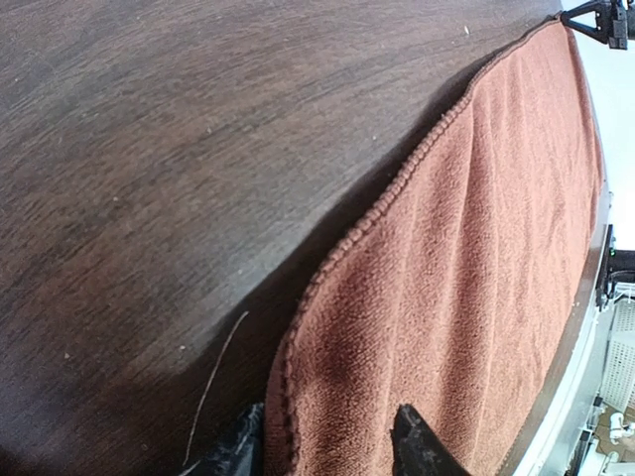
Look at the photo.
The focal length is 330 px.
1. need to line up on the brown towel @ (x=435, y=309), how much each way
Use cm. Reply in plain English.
I'd say 4.5 centimeters right and 0.6 centimeters up.
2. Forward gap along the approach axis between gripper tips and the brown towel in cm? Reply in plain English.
Around 5.1 centimeters to go.
